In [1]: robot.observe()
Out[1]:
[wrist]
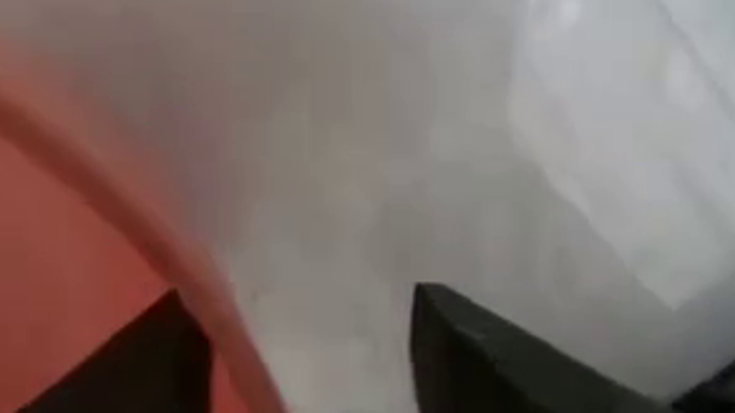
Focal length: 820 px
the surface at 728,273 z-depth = 183mm
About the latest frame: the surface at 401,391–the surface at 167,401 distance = 114mm
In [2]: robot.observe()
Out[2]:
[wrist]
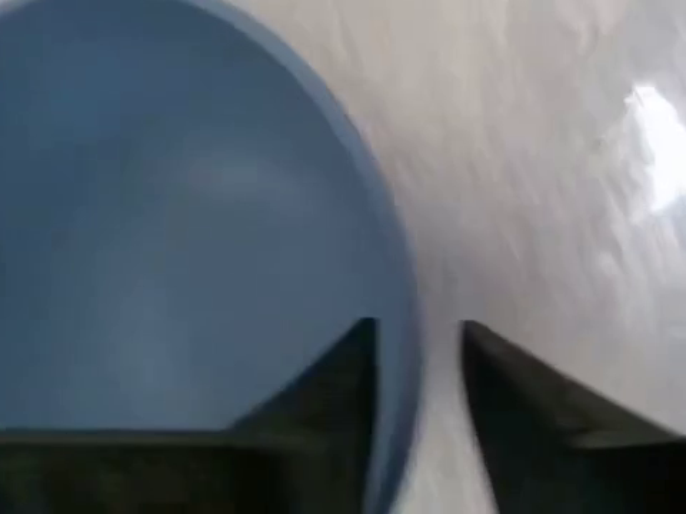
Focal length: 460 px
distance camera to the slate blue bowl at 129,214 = 177mm
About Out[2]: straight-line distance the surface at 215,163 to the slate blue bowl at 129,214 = 39mm
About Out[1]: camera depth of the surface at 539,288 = 178mm
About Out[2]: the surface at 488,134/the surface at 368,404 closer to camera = The surface at 368,404
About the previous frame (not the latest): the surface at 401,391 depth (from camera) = 183mm
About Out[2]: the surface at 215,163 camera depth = 166mm
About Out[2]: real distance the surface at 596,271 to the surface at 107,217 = 166mm
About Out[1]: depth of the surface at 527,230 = 172mm
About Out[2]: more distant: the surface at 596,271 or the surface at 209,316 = The surface at 209,316
